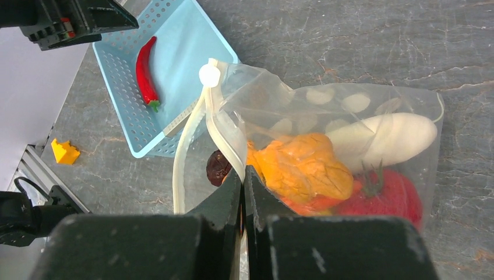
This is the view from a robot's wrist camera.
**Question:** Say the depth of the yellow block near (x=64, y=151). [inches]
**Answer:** 22.0 inches

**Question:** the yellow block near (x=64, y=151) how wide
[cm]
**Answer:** 6.1 centimeters

